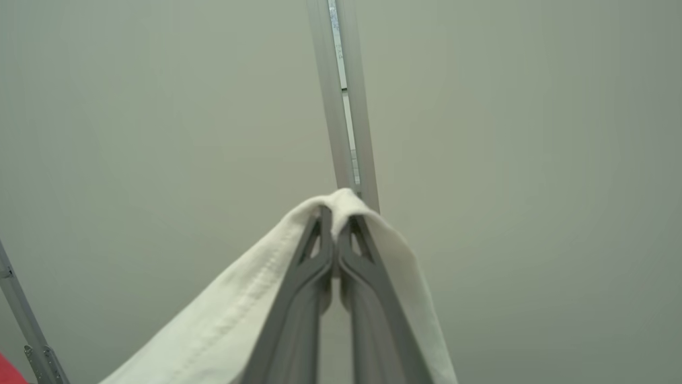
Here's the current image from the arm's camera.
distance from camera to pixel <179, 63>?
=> 53.2 centimetres
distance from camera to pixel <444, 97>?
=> 49.0 centimetres
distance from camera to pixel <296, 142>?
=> 54.4 centimetres
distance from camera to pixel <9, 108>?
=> 60.3 centimetres
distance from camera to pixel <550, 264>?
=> 52.9 centimetres
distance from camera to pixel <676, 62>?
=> 43.0 centimetres
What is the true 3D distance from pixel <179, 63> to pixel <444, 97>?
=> 43.2 centimetres
